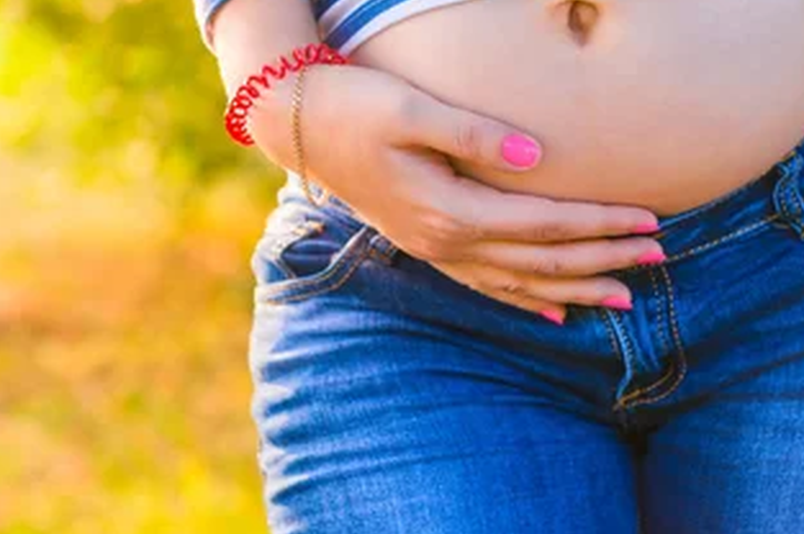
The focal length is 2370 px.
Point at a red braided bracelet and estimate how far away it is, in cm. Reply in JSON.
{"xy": [268, 80], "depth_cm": 105.2}
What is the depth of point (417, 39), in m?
1.058
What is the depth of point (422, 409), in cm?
106.3
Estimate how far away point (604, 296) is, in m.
1.053
